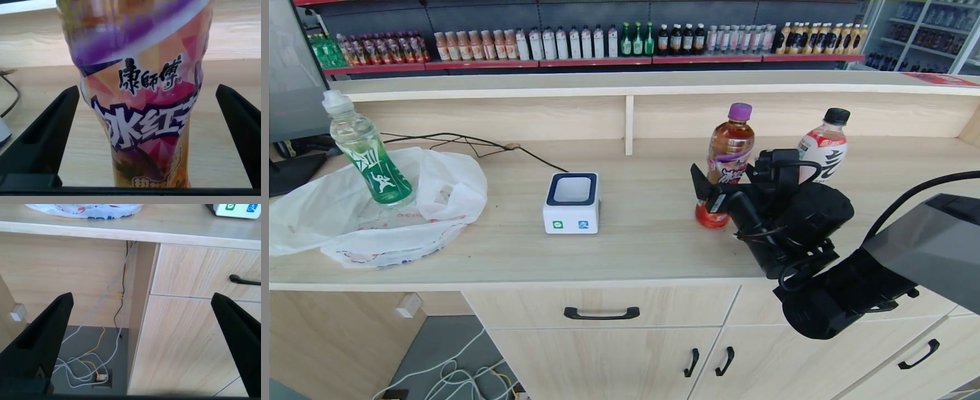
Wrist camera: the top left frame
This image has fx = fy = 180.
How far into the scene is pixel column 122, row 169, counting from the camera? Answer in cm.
9.6

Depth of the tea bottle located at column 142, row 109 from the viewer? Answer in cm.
6.4

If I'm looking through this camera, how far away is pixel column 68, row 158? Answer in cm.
23.2

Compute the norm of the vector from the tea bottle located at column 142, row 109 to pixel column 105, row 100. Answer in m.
0.014

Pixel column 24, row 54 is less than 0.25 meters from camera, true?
No.

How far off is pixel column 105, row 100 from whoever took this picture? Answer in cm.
6.6

